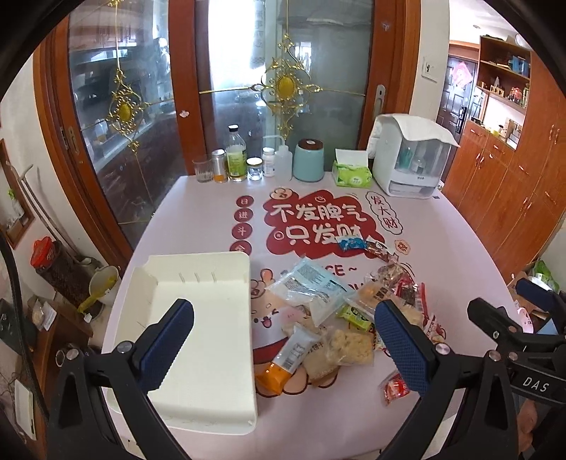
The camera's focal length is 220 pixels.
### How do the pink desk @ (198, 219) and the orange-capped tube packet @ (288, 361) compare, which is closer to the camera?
the orange-capped tube packet

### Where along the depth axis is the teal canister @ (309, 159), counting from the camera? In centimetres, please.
~68.5 centimetres

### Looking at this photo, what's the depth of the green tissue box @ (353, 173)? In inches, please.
~27.6 inches

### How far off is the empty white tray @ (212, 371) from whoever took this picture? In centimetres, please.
~31.6 centimetres

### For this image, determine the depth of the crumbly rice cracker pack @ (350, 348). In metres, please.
~0.321 metres

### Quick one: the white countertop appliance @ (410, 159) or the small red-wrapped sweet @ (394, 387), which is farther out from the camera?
the white countertop appliance

